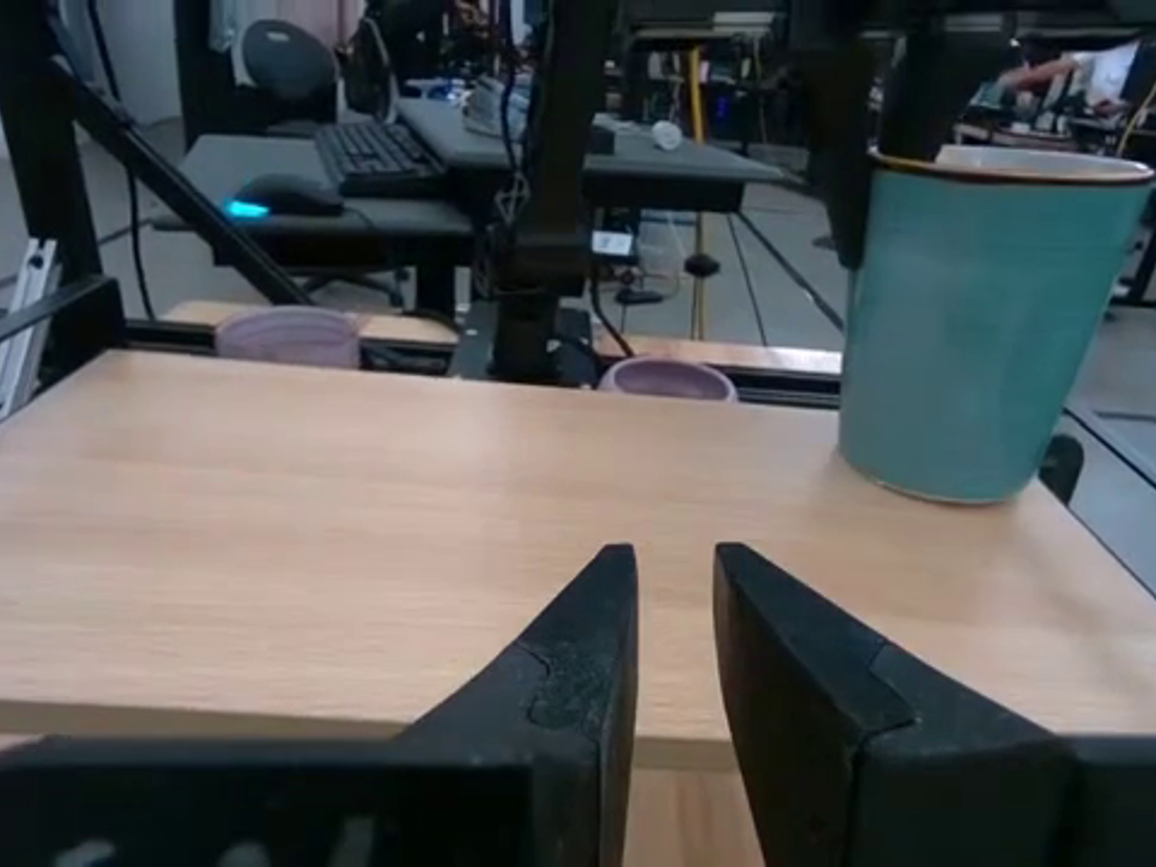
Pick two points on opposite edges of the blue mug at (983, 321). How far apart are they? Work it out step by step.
Real size: about 8.4 cm
Opposite edges: (850, 295), (1089, 342)
Size in pixels = sqrt((1089 - 850)^2 + (342 - 295)^2) = 244 px
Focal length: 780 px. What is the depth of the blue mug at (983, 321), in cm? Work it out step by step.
Distance from the camera = focal length * real size / size in pixels = 780 * 8.4 / 244 = 26.9 cm
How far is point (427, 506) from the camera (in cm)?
26.7
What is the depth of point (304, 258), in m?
0.912
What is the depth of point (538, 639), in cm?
7.5
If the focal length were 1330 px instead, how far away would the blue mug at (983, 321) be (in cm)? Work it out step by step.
Distance from the camera = focal length * real size / size in pixels = 1330 * 8.4 / 244 = 45.8 cm
